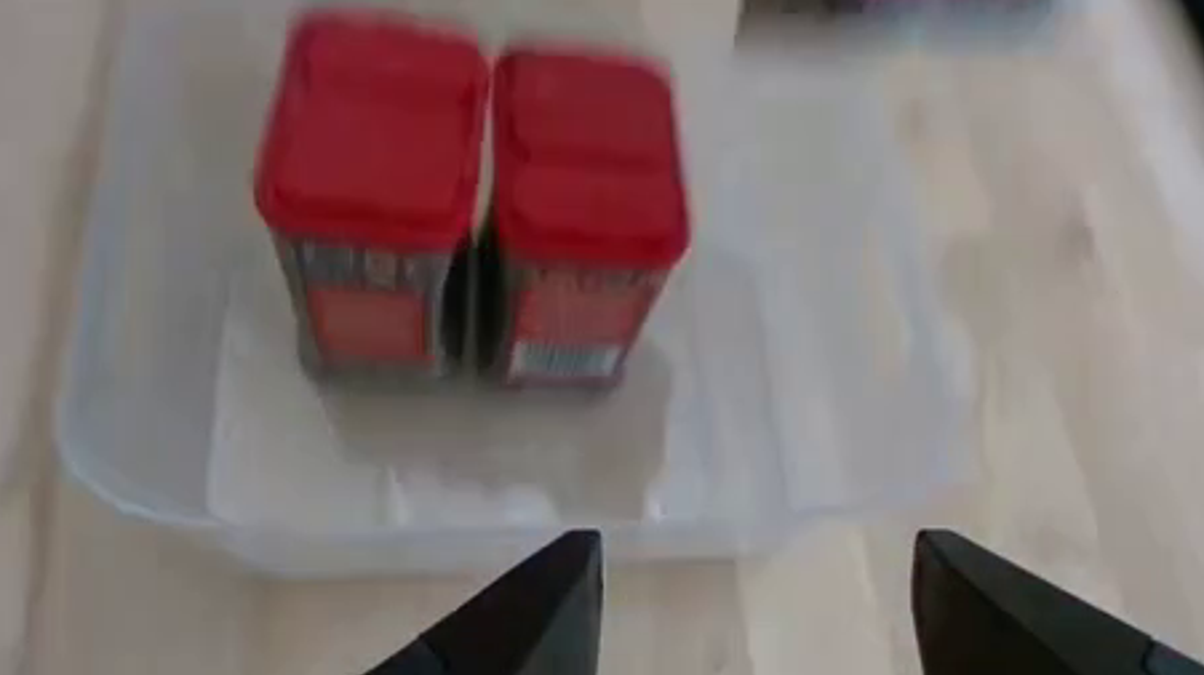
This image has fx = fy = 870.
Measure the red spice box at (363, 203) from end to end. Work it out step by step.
Physical size ≈ 9.6 cm
Edges: (340, 369), (390, 18)
Apparent size = √((390 - 340)² + (369 - 18)²) = 355 px
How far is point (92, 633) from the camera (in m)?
0.218
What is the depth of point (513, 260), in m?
0.203
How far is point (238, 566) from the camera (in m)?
0.233
